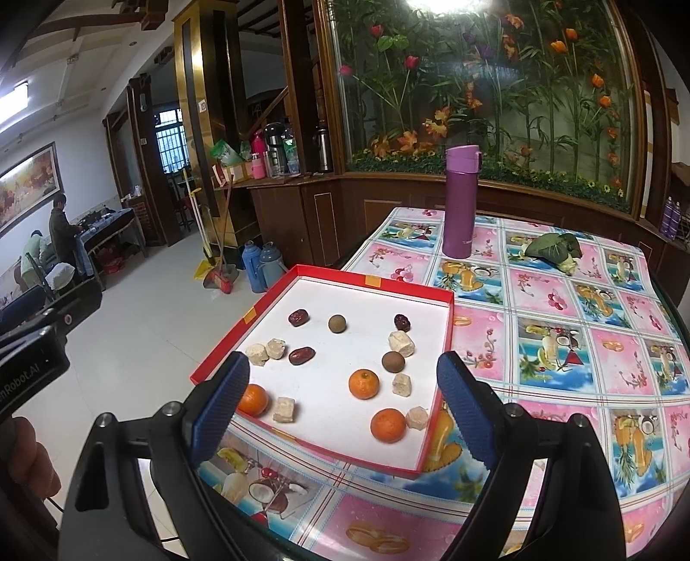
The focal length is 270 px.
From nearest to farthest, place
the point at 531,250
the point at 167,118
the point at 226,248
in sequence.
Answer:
the point at 531,250 → the point at 226,248 → the point at 167,118

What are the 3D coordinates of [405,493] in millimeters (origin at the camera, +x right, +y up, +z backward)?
(54, -178, -170)

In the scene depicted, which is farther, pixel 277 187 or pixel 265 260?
pixel 265 260

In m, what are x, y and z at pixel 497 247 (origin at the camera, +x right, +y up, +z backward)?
(0.339, 0.080, -0.506)

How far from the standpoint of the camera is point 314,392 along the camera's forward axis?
266mm

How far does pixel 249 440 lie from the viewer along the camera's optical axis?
0.732 ft

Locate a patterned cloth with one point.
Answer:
[582,345]

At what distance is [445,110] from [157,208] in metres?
3.436

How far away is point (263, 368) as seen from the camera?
293 millimetres

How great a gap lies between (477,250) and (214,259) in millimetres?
2186

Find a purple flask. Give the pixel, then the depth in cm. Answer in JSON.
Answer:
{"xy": [460, 203], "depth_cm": 42.7}

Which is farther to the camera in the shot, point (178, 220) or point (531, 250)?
point (178, 220)

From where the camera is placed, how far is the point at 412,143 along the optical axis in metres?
1.191

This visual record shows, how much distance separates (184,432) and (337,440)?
19.1cm

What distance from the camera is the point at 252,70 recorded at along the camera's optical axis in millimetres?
3405

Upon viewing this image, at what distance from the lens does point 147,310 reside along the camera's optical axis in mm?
1802

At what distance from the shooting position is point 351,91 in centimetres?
118.7

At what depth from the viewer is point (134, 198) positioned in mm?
2884

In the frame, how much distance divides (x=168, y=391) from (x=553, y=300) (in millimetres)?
1611
